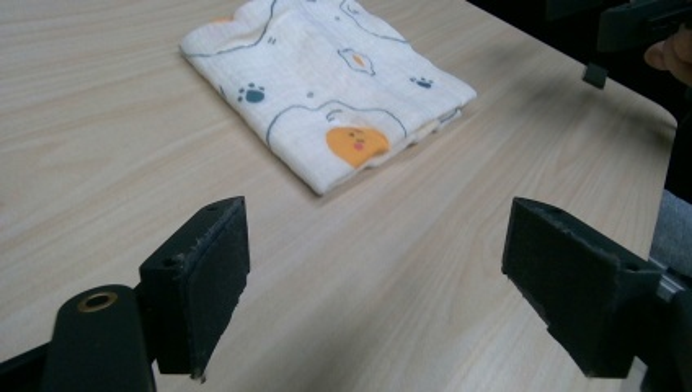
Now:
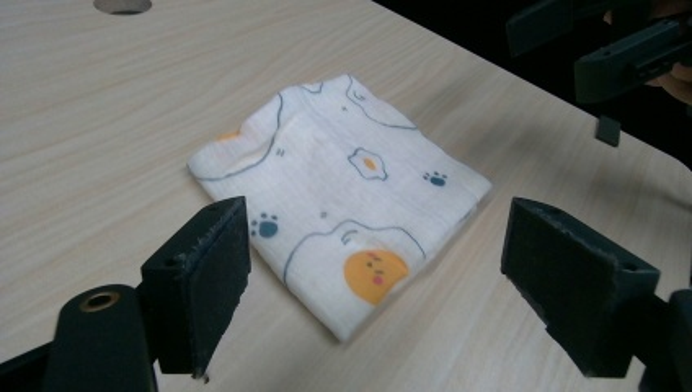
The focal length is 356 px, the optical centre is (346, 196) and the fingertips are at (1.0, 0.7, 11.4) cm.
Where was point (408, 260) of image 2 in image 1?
[390, 136]
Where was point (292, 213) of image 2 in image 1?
[279, 87]
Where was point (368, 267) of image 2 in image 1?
[349, 136]
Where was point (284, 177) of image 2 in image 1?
[274, 61]
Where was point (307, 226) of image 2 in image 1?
[294, 99]
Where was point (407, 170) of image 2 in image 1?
[394, 72]
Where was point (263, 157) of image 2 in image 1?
[255, 42]
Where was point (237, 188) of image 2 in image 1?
[227, 63]
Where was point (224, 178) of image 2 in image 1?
[215, 55]
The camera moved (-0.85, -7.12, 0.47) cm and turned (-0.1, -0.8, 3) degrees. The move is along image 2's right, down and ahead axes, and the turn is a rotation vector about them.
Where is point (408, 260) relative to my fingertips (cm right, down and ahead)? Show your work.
Match in image 1: (390, 136)
Lens distortion: small
Without the rotation = (390, 136) rotated by (0.1, 0.8, -3) degrees = (392, 133)
Shift in y = 133 - 260 = -127 px
Pixels from centre = 133 - 196 = -63 px
Depth = (focal length * move down - pixels from centre * move ahead) / shift = (356 * (-7.12) - (-63) * 0.47) / (-127) = (-2534.72 - (-29.61)) / (-127) = -2505.11 / (-127) = 19.7 cm
Right of the camera = (x - centre x) * depth / focal length = (408 - 346) * 19.7 / 356 = 3.4 cm
Down from the camera = (y - centre y) * depth / focal length = (260 - 196) * 19.7 / 356 = 3.5 cm
From the fingertips = (right, down, depth) - fingertips = (3.4, 3.5, 19.7) - (1.0, 0.7, 11.4) = (2.4, 2.8, 8.3) cm
Between the fingers? no
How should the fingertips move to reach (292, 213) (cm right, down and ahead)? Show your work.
Match in image 1: (279, 87)
Lens distortion: small
Without the rotation = (279, 87) rotated by (0.1, 0.8, -3) degrees = (278, 90)
Shift in y = 90 - 213 = -123 px
Pixels from centre = 90 - 196 = -106 px
Depth = (focal length * move down - pixels from centre * move ahead) / shift = (356 * (-7.12) - (-106) * 0.47) / (-123) = (-2534.72 - (-49.82)) / (-123) = -2484.9 / (-123) = 20.2 cm
Right of the camera = (x - centre x) * depth / focal length = (292 - 346) * 20.2 / 356 = -3.1 cm
Down from the camera = (y - centre y) * depth / focal length = (213 - 196) * 20.2 / 356 = 1.0 cm
From the fingertips = (right, down, depth) - fingertips = (-3.1, 1.0, 20.2) - (1.0, 0.7, 11.4) = (-4.1, 0.3, 8.8) cm
Between the fingers? no
